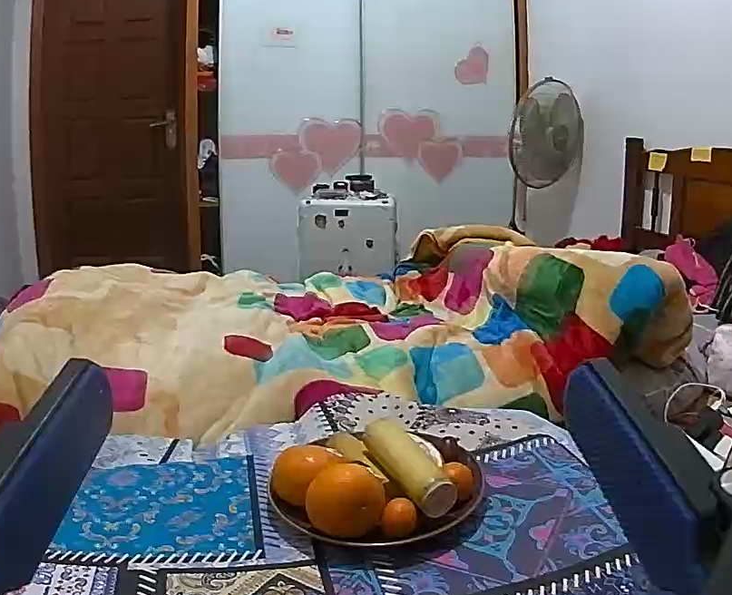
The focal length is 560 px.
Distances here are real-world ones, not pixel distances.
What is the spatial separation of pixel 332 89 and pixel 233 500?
206.5 cm

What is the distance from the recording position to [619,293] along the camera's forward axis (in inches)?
33.97

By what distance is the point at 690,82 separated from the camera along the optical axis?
148.1cm

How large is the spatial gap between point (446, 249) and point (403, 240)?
102.8 centimetres

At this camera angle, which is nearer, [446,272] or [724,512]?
[724,512]

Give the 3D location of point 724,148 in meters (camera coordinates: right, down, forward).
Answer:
(1.099, -0.404, 1.399)

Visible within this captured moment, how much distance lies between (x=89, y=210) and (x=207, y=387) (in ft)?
7.57

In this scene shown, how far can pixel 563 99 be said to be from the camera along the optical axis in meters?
1.97

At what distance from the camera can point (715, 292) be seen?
1246mm

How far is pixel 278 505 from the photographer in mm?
457

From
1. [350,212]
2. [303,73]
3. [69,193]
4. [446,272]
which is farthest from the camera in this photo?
[69,193]

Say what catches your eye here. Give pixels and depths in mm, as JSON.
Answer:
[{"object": "small tangerine", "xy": [400, 517], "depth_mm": 420}, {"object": "standing fan", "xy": [545, 134], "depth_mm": 1982}, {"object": "brown door", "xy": [112, 112], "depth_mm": 2547}, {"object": "wardrobe", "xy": [366, 75], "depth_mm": 2269}, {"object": "rumpled quilt", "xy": [248, 347], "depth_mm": 916}, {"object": "pale yellow cylinder", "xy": [407, 461], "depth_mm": 456}]

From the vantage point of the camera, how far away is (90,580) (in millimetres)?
359

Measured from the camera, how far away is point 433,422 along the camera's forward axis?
673 millimetres

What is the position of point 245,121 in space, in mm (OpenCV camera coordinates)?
(-506, -731, 2213)

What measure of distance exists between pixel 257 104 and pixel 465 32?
3.322 feet

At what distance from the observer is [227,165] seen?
7.357 ft

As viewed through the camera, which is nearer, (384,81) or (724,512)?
(724,512)
